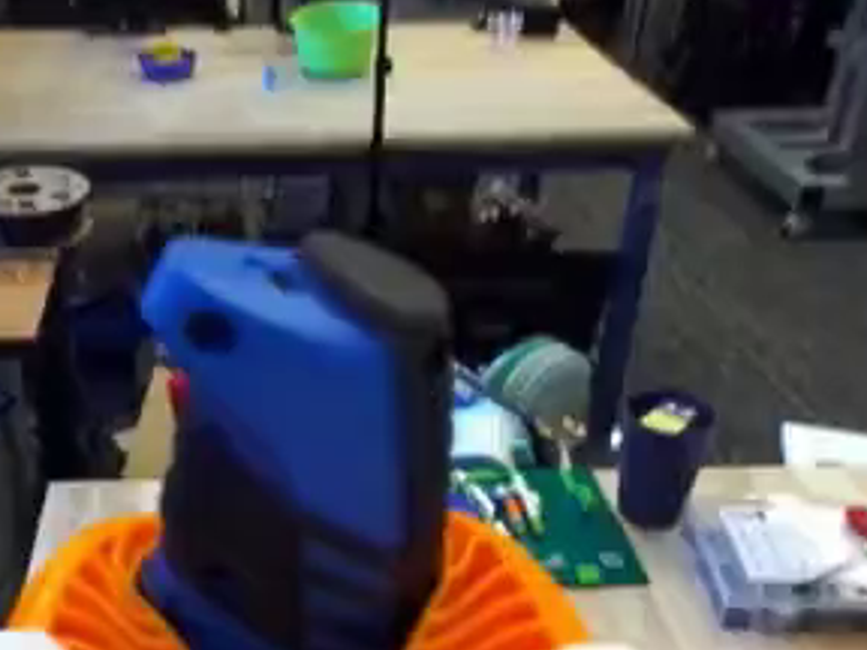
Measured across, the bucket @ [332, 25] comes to 0.17 meters.
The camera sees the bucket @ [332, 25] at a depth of 2.45 meters.
